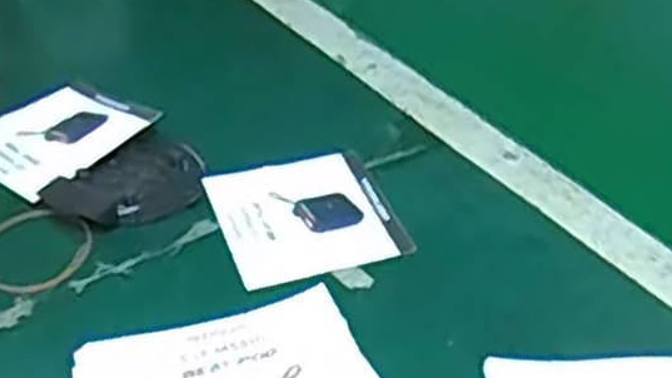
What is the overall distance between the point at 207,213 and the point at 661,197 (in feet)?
2.257

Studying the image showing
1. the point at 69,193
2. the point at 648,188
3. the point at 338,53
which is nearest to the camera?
the point at 69,193

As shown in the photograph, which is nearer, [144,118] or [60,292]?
[60,292]

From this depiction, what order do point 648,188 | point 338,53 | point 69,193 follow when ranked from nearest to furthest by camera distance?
point 69,193 → point 338,53 → point 648,188

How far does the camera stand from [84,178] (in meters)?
0.589

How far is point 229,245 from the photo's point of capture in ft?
1.861

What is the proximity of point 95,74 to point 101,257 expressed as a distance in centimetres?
21.2

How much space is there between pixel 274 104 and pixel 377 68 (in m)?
0.096

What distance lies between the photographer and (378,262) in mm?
554

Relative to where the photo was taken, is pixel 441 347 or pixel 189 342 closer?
pixel 189 342

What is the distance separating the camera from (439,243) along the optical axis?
55.9 cm

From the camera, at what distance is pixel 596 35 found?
1.125 m

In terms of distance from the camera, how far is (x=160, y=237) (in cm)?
56.5

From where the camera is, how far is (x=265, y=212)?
1.906ft

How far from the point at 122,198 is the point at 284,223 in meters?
0.097

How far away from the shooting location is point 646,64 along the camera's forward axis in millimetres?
1099

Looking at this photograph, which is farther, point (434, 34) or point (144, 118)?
point (434, 34)

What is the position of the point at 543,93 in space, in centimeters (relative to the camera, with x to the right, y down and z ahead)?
(24.4, -11.3, 115.8)

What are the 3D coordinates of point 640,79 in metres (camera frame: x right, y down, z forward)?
(0.344, -0.124, 1.109)

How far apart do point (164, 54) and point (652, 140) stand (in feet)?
2.041

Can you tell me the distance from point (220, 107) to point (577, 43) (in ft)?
2.010

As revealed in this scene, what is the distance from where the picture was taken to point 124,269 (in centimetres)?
54.6

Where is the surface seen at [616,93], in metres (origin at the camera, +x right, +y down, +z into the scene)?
(0.321, -0.110, 1.125)
